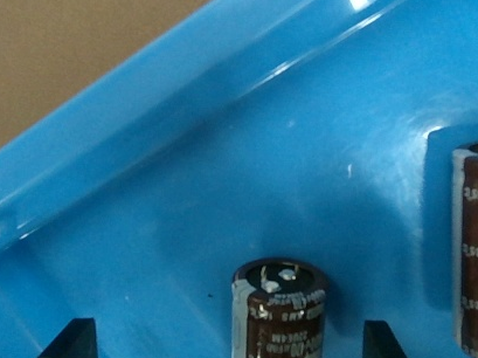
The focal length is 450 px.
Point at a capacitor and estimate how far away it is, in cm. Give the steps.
Location: (282, 341)
Edges: (231, 343), (321, 346)
Apparent size = √((321 - 231)² + (346 - 343)²) = 90 px
True size ≈ 2.8 cm
Depth = focal length · true size / apparent size = 450 · 2.8 / 90 = 14.0 cm
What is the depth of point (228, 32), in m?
0.111
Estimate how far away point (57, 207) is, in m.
0.157
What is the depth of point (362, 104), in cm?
14.0
